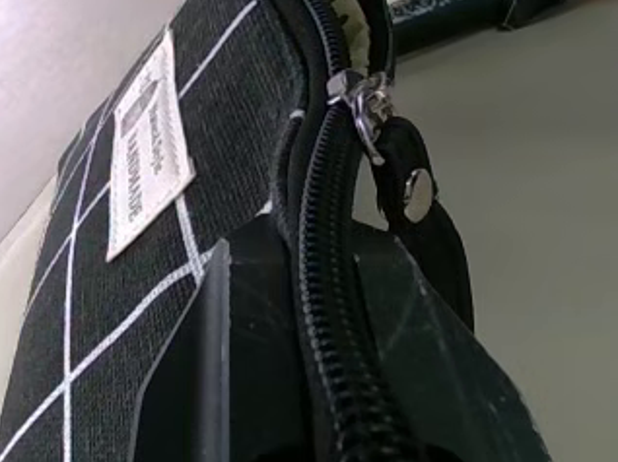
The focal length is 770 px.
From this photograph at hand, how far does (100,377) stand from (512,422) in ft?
0.288

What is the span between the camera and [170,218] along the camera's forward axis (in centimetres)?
14.3

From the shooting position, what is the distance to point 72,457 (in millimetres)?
131

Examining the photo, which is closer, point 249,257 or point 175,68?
point 249,257

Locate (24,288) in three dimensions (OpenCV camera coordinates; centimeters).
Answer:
(-8.6, 1.8, 22.8)

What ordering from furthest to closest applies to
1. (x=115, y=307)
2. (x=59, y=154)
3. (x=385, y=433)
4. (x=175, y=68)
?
1. (x=59, y=154)
2. (x=175, y=68)
3. (x=115, y=307)
4. (x=385, y=433)

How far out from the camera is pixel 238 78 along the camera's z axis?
142 mm

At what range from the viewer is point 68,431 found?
5.36 inches

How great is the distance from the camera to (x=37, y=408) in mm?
151

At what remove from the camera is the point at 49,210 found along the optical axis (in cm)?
25.0

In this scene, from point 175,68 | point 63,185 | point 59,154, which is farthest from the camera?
point 59,154

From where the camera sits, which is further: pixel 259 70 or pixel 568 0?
pixel 568 0

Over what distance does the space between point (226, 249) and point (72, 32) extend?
0.333 metres

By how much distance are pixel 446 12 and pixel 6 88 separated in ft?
0.689

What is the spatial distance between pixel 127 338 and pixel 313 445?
0.077m

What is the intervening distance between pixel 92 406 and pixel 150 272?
0.026 metres

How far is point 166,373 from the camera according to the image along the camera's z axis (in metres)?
0.071

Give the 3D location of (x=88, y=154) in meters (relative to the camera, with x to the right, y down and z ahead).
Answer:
(-0.062, -0.021, 0.211)

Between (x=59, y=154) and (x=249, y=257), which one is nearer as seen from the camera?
(x=249, y=257)

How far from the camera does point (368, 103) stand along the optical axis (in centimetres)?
10.7

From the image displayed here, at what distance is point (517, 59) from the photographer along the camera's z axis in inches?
9.71

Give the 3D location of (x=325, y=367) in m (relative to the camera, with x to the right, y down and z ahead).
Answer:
(0.001, 0.012, 0.068)

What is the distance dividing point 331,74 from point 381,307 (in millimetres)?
51
